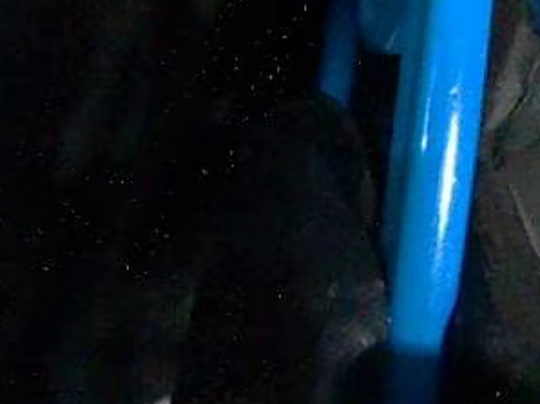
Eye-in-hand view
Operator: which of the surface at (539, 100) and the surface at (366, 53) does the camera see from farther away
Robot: My answer is the surface at (539, 100).
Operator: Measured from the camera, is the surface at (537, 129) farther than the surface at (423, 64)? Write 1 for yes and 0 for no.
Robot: 1
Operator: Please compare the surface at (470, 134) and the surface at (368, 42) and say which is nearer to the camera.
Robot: The surface at (470, 134) is closer.
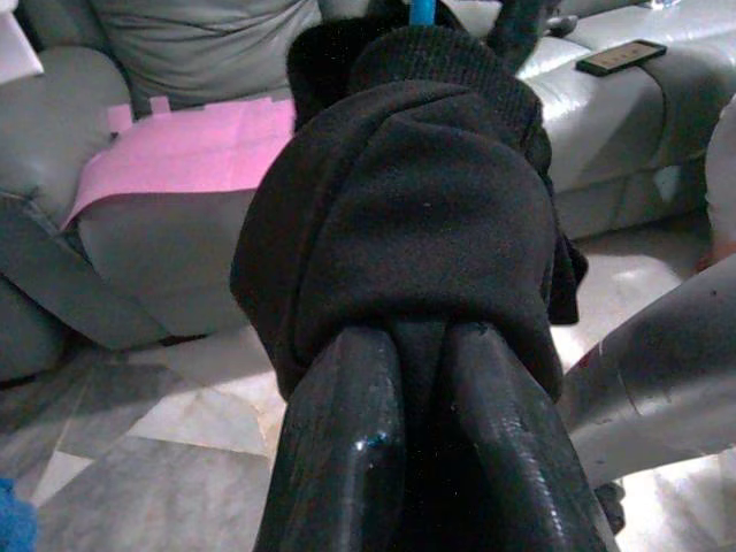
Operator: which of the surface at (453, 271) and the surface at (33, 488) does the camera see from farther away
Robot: My answer is the surface at (33, 488).
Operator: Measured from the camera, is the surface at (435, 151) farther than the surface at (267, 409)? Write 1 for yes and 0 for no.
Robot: 0
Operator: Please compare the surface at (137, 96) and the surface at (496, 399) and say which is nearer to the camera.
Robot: The surface at (496, 399) is closer.
